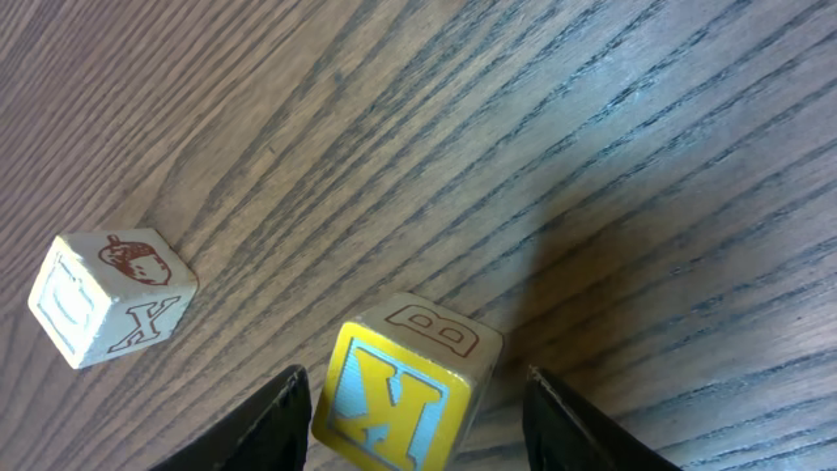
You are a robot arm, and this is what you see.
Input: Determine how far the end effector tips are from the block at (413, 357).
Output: 0.015m
